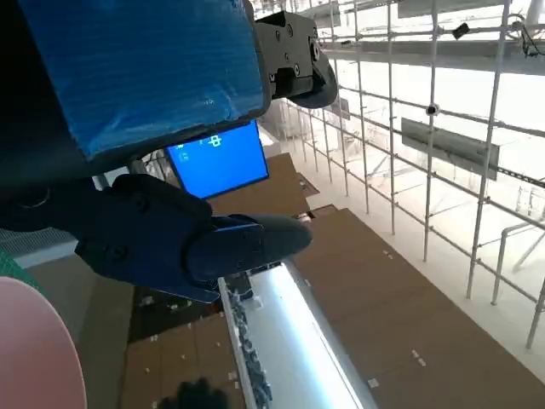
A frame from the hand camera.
spatial distance point (296, 385) to point (513, 221) (meters) ... 2.25
point (534, 157) observed depth (meters) ... 2.46
point (296, 385) distance from lens (meters) ... 2.52
closer to camera (point (500, 177) vs point (392, 377)) ... point (392, 377)
